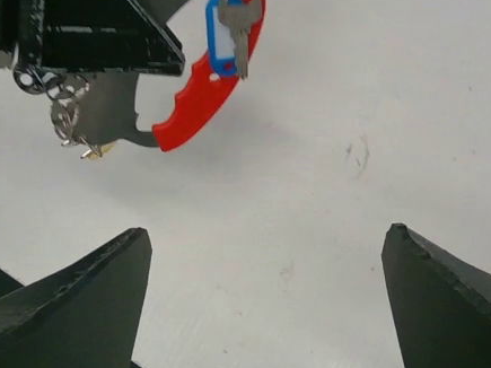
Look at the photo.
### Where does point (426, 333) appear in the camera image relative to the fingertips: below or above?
below

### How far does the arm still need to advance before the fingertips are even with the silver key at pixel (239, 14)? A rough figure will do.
15 centimeters

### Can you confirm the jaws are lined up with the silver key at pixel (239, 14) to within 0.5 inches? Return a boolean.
false

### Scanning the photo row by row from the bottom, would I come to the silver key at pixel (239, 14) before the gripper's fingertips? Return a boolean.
false

